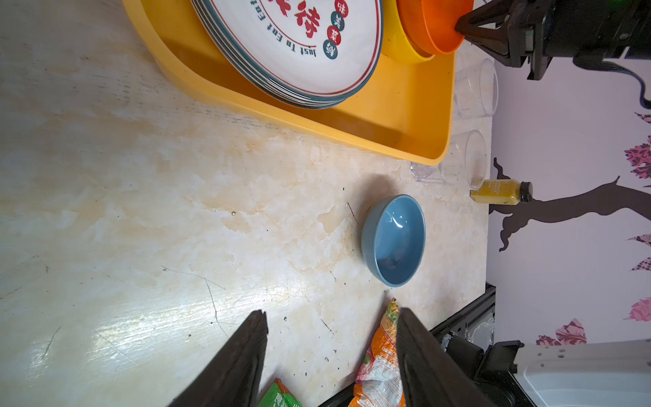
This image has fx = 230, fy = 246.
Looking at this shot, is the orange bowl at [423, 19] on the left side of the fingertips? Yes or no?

No.

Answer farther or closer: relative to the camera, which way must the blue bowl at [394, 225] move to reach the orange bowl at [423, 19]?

Closer.

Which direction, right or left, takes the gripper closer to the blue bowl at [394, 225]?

Right.

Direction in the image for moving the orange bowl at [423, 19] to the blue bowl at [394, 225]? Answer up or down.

Down.

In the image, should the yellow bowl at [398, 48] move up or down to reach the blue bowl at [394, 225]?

Down.

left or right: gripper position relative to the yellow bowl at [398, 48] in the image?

Left.

